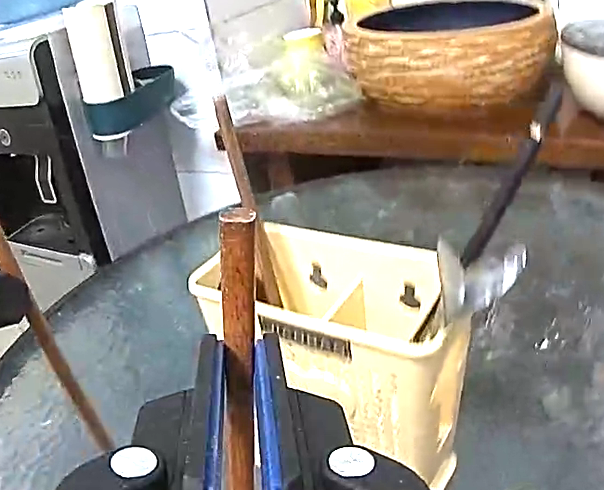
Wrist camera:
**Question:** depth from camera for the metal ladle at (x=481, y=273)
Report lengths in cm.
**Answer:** 24.1

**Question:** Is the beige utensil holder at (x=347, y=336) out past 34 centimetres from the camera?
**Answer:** No

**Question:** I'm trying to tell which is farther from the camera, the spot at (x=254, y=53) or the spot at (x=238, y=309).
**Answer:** spot at (x=254, y=53)

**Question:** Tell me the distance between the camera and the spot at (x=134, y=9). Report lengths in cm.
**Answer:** 100.9

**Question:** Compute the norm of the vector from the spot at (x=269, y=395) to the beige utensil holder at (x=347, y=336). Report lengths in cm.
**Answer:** 15.7

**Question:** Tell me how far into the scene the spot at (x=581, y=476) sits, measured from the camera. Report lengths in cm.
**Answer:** 32.2

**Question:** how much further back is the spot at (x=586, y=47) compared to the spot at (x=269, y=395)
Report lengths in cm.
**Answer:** 62.3

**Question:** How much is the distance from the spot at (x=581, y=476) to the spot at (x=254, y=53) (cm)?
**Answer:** 87.9

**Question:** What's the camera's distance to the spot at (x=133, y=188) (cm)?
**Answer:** 107.7

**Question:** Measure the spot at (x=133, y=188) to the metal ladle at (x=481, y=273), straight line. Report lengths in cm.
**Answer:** 93.7

